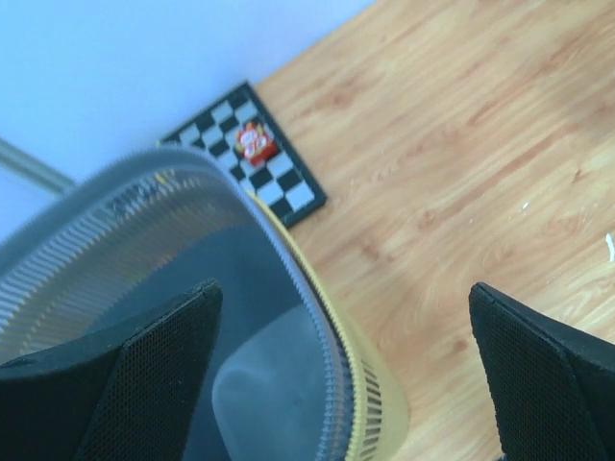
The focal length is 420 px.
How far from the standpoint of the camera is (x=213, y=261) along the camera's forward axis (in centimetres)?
41.4

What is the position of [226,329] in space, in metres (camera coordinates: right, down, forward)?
(-0.095, 0.118, 0.503)

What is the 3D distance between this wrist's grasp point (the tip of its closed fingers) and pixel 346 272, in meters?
0.420

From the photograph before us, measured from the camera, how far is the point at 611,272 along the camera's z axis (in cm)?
43.8

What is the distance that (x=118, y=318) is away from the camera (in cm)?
37.1

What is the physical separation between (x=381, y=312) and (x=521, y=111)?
34.5 centimetres

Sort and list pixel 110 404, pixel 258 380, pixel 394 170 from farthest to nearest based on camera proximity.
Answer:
pixel 394 170
pixel 258 380
pixel 110 404

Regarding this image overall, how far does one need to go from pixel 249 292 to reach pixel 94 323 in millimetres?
161

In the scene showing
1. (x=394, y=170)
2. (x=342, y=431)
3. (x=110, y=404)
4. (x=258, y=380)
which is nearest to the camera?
(x=110, y=404)

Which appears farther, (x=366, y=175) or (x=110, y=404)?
(x=366, y=175)

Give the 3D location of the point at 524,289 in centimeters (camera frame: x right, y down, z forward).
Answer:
(25.6, 7.0, 46.7)

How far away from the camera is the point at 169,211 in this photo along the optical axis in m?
0.347

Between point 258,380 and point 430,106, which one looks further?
point 430,106

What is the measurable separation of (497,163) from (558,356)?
52.0 centimetres

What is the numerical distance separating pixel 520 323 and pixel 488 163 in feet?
1.650

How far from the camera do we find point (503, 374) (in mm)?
111

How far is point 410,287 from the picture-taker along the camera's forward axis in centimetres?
52.1

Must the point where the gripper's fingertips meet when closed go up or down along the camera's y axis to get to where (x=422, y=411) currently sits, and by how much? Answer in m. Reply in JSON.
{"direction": "down", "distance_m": 0.186}

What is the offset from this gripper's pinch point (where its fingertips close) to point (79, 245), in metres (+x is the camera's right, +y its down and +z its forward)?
(-0.183, -0.009, 0.176)

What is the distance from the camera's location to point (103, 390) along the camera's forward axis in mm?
81

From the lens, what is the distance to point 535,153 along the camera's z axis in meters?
0.528

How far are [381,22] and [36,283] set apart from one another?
0.671m

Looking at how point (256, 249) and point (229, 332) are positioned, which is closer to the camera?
point (256, 249)

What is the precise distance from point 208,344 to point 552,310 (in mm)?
442

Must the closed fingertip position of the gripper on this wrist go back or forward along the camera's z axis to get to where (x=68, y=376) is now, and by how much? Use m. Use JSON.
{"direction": "back", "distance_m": 0.077}

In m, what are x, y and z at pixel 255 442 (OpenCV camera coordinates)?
(-0.061, 0.251, 0.494)

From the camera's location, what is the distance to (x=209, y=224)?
0.377 metres
